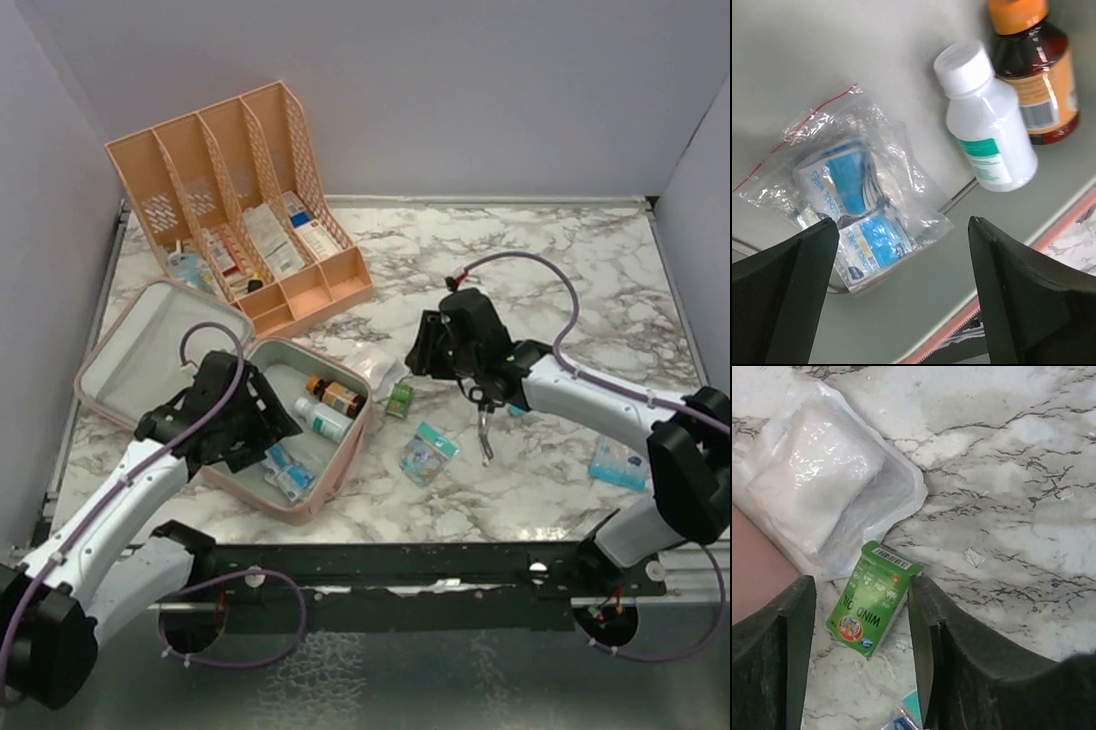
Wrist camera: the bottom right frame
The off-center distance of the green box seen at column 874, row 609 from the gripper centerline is 4 millimetres to the right.
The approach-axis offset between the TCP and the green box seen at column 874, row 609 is 29 millimetres.
